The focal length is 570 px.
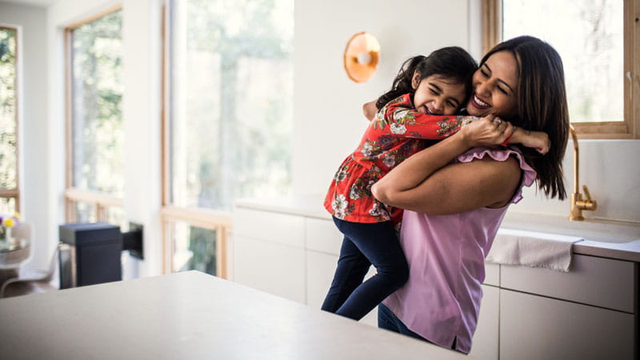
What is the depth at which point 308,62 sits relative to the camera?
314 cm

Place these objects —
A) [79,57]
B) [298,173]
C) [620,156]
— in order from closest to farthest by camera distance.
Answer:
[620,156] → [298,173] → [79,57]

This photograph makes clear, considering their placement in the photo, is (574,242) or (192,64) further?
(192,64)

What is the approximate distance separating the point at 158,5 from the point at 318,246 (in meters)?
2.93

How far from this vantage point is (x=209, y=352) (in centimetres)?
79

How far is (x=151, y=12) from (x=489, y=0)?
9.40 ft

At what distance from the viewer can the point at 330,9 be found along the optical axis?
3.00 meters

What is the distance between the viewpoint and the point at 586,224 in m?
1.98

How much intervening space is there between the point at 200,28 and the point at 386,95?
2.87m

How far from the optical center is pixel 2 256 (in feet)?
16.0

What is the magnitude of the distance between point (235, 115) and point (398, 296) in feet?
8.96

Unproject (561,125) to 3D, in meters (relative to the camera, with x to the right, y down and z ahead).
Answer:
(0.51, -0.12, 1.21)

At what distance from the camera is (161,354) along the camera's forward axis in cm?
78

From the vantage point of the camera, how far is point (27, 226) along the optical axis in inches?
200

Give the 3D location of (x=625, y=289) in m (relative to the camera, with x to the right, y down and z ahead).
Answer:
(0.76, 0.27, 1.42)

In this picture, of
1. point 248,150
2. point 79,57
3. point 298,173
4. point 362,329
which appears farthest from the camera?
point 79,57

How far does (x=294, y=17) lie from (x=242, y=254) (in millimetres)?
1376

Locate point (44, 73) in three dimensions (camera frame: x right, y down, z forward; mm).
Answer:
(-2878, -1115, 5938)

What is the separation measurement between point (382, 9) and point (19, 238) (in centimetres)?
386

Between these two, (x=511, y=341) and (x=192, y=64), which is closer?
(x=511, y=341)

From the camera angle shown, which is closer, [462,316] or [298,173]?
[462,316]

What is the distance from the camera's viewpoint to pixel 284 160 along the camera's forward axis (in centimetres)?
366

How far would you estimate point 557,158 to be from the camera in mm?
1238
